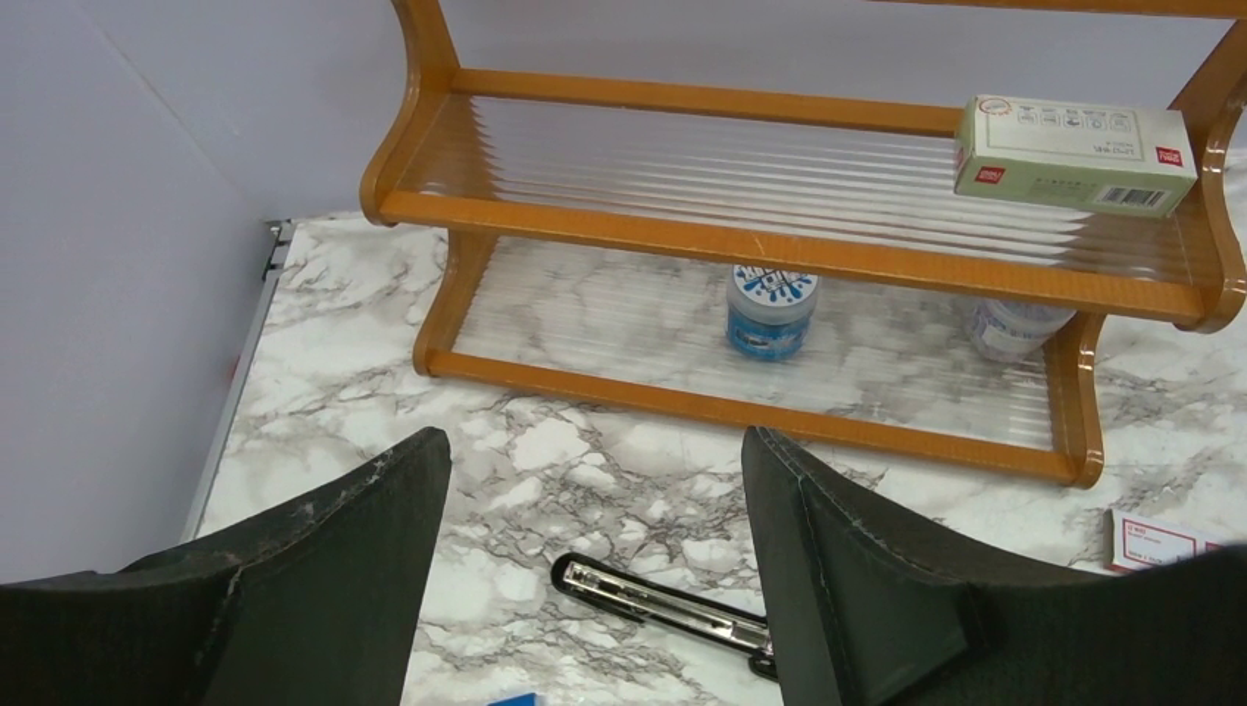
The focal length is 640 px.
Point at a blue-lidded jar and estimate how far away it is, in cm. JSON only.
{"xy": [772, 294], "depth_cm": 43.8}
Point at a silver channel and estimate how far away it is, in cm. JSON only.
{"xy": [708, 621], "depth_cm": 39.2}
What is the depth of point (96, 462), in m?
0.45
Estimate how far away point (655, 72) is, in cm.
50.2
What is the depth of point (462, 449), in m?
0.49
